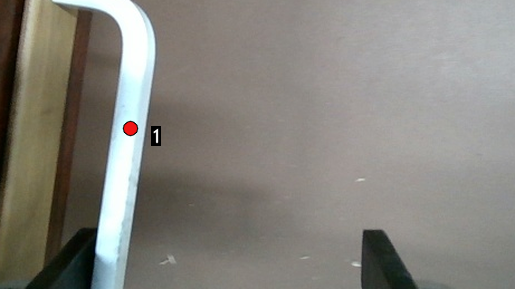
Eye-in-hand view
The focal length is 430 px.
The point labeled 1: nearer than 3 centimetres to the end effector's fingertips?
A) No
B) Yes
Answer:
A) No
